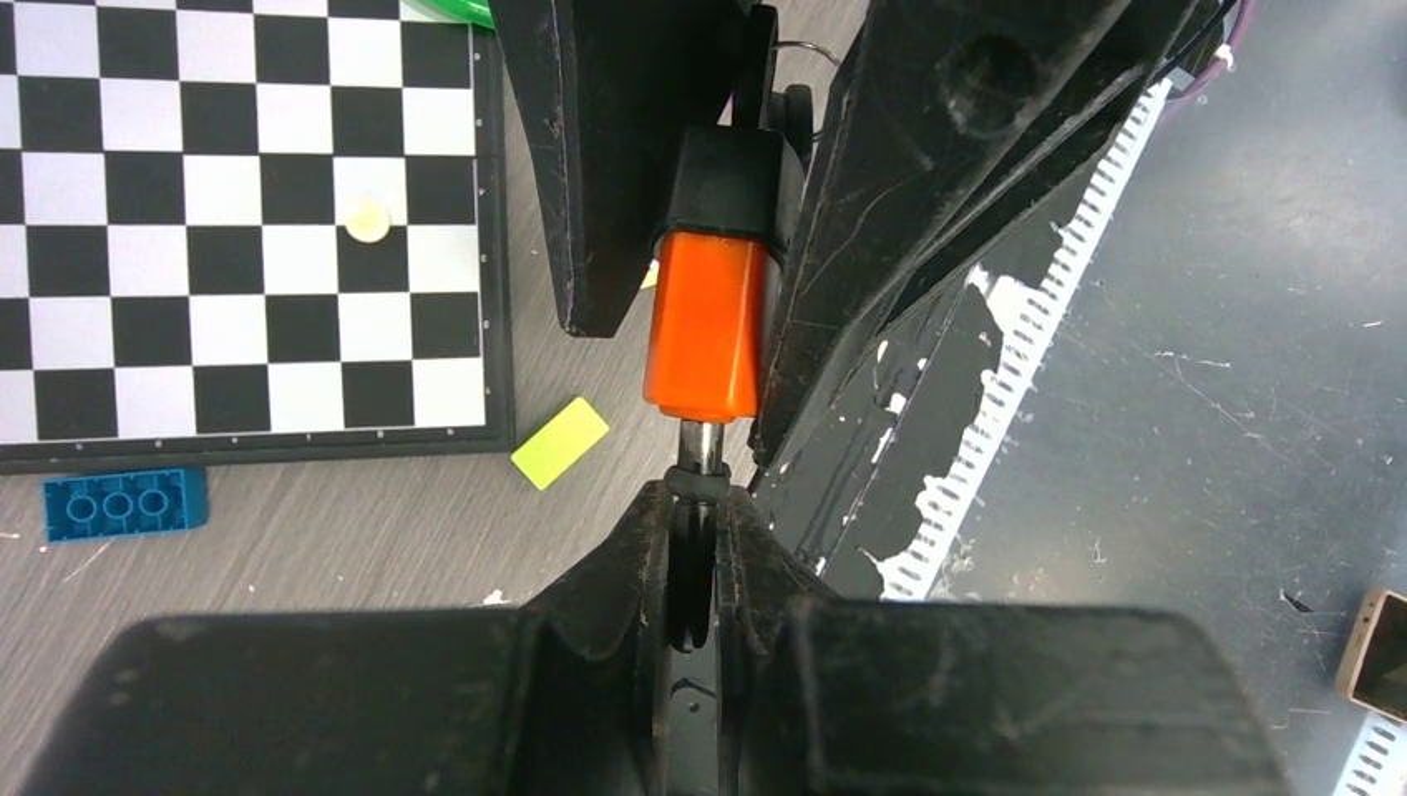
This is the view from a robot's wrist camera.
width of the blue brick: 3.2 cm
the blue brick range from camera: 36.1 cm
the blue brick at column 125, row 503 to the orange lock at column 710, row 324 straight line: 39.8 cm
